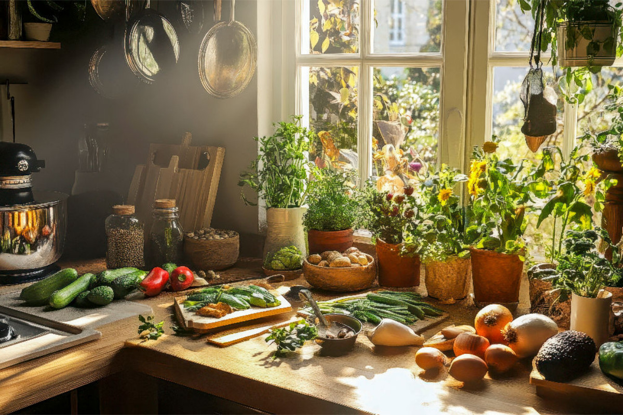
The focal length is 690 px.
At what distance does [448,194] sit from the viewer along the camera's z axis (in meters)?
1.89

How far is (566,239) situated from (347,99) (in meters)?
1.00

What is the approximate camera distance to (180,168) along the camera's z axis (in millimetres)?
2533

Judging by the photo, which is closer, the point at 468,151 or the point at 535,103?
the point at 535,103

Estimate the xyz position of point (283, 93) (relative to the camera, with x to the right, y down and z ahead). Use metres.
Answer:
(-0.10, -0.42, 2.50)

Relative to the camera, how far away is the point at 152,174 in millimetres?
2600

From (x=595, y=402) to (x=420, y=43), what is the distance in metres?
1.28

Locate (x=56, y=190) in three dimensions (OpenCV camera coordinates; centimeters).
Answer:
(-108, -7, 291)

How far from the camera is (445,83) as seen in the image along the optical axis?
7.05ft

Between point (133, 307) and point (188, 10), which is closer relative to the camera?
point (133, 307)

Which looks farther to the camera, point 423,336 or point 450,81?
point 450,81

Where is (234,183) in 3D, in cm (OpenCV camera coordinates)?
(-28, -9, 253)

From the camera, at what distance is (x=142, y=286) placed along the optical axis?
2.00 m

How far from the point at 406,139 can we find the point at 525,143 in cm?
39

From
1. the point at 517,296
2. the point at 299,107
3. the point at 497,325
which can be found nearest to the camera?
the point at 497,325

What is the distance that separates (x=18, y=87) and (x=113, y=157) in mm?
461

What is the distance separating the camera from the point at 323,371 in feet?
4.79

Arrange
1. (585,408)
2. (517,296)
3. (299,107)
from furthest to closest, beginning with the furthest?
(299,107) > (517,296) > (585,408)

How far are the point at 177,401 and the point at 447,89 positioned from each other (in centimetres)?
138

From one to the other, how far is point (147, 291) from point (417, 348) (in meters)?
0.83

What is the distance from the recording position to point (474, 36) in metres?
2.07

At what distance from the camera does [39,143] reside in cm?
289

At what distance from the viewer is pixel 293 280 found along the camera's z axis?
86.7 inches
